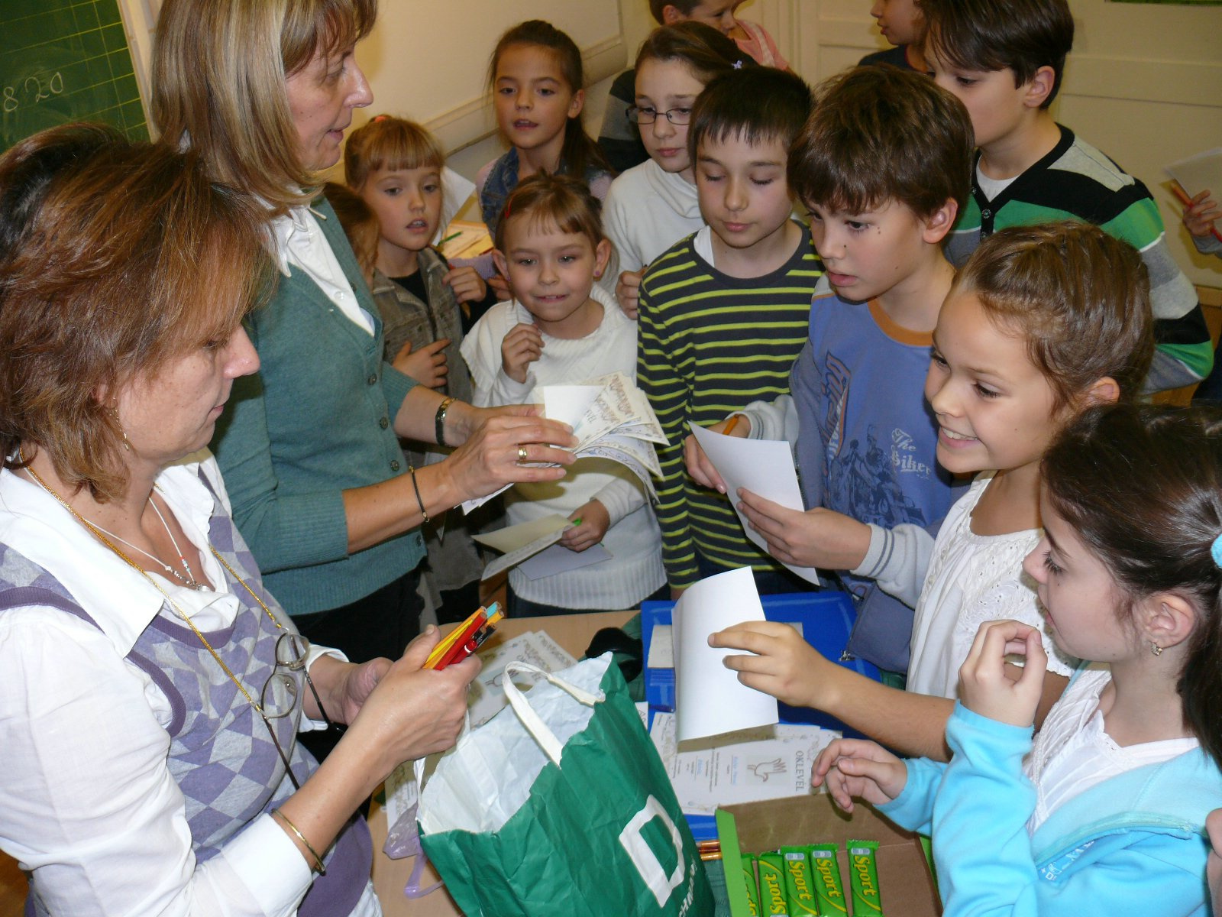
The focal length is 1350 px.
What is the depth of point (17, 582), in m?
1.024
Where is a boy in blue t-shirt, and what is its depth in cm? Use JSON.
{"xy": [864, 335], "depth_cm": 160.7}
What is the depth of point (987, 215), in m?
1.843
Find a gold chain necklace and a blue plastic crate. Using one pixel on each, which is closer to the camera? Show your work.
Gold chain necklace: at (159, 587), depth ≈ 111.2 cm
Blue plastic crate: at (787, 608), depth ≈ 164.2 cm
Depths: 111.2 < 164.2
Closer: gold chain necklace
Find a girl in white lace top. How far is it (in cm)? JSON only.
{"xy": [1000, 432], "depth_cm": 129.5}
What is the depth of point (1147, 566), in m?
1.025
